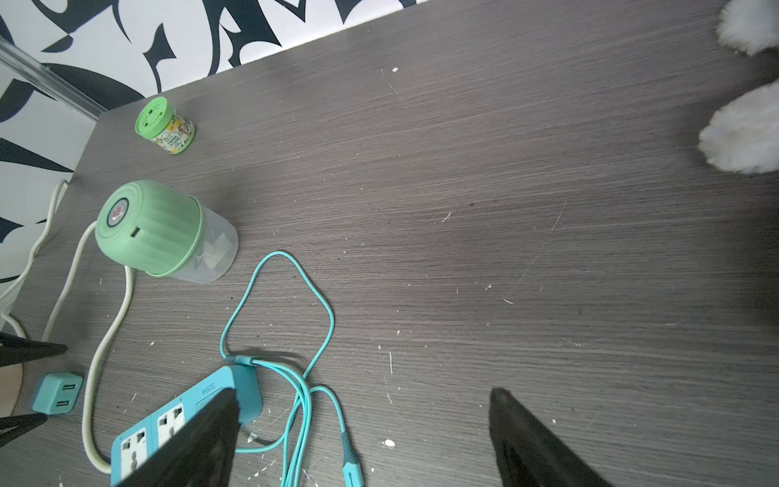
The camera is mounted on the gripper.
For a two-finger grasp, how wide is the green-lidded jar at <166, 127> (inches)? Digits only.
2.3
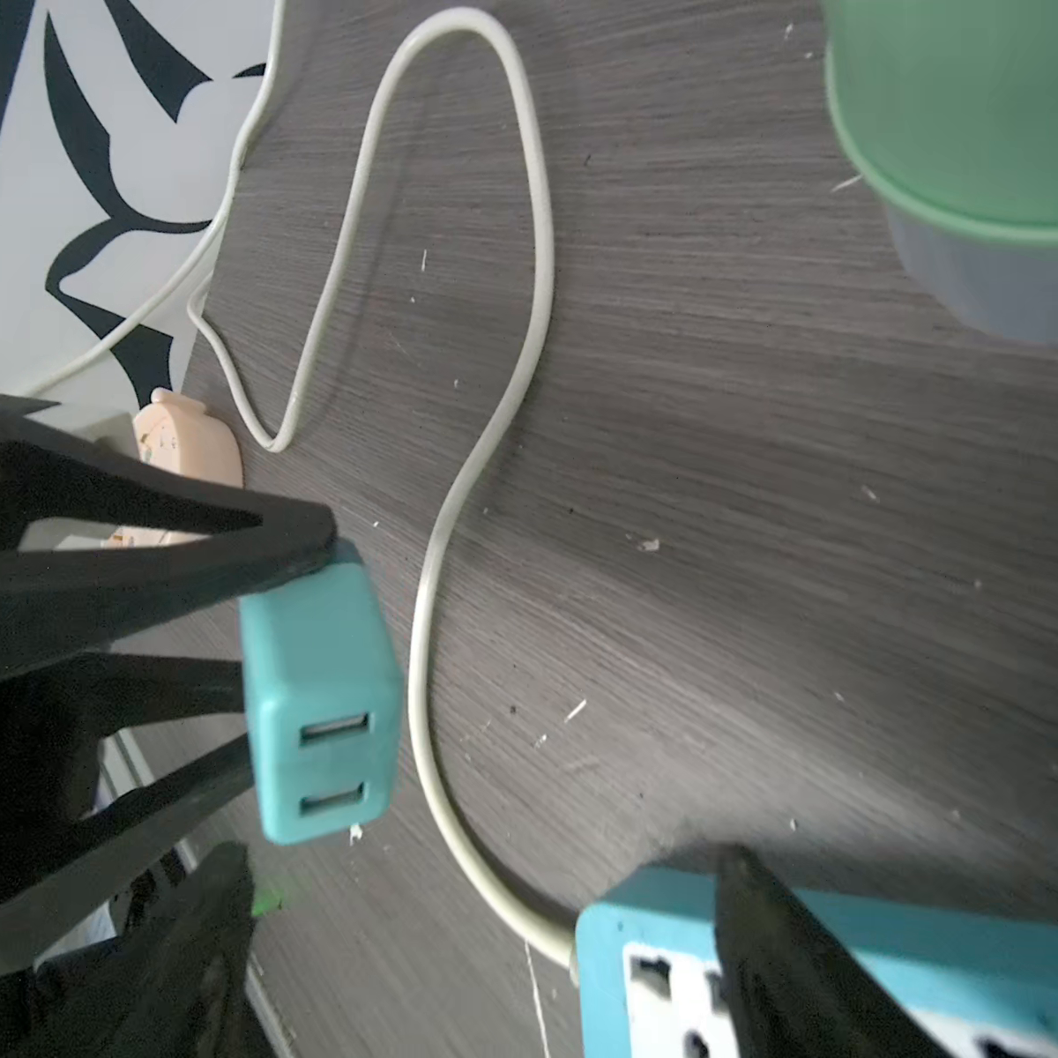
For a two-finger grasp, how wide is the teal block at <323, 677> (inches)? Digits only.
1.1
